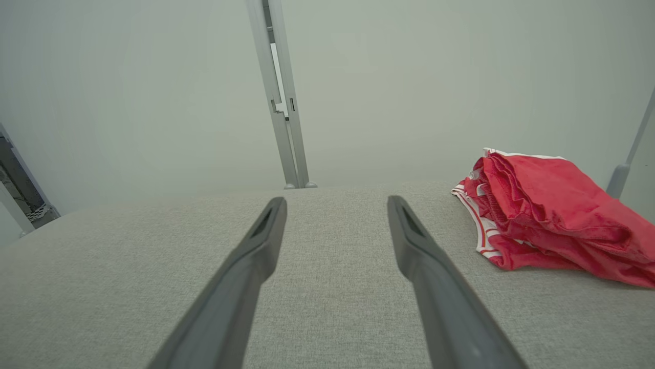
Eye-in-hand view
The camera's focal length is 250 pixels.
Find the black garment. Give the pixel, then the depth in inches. Black garment not found
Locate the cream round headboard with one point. No cream round headboard in this image
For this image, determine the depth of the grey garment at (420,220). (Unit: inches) Can't see any grey garment
